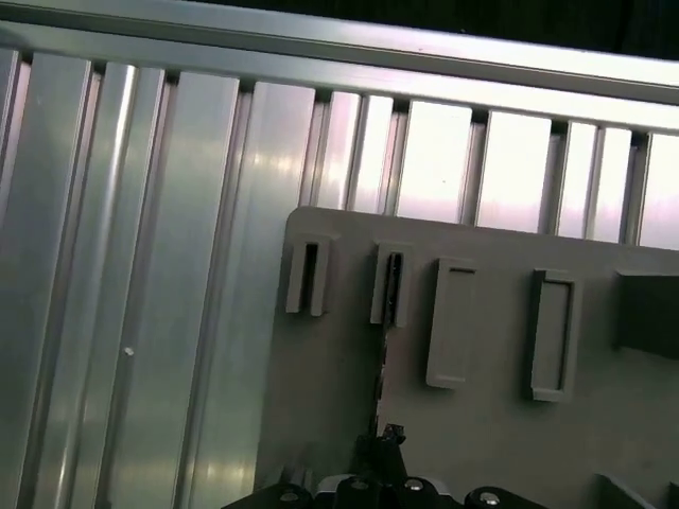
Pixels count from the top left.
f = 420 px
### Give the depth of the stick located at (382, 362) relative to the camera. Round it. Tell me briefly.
About 18cm.

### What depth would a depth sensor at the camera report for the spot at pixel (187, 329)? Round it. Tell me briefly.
It's roughly 21cm from the lens.

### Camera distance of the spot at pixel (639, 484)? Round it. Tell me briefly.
Somewhere near 20cm.

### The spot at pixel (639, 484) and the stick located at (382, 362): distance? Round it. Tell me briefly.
Roughly 14cm in a straight line.

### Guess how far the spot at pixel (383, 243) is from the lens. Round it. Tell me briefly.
Looks like 18cm.

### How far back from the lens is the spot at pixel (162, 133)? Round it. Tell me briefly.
The depth is 21cm.

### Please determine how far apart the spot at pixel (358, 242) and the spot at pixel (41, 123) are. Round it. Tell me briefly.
approx 17cm

